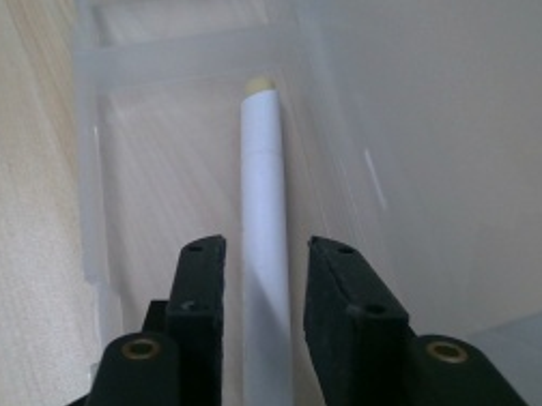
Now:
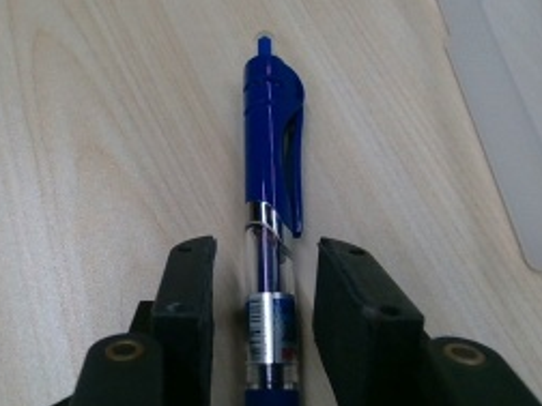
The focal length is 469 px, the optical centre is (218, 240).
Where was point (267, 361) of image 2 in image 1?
moved
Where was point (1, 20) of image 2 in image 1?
out of view
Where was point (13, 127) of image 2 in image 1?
out of view
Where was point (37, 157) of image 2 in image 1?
out of view
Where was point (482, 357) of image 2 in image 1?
on the gripper
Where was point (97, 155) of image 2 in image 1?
out of view
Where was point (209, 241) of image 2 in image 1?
on the gripper
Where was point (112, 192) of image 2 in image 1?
out of view
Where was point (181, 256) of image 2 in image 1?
on the gripper
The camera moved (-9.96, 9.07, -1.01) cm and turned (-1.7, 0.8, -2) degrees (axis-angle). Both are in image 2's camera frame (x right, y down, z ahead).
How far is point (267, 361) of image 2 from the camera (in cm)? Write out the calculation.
Match in image 1: it moved, so can't triangulate
Estimated depth ≈ 9.9 cm
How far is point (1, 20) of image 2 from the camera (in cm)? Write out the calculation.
Match in image 1: out of view, so can't triangulate
Estimated depth ≈ 14.2 cm
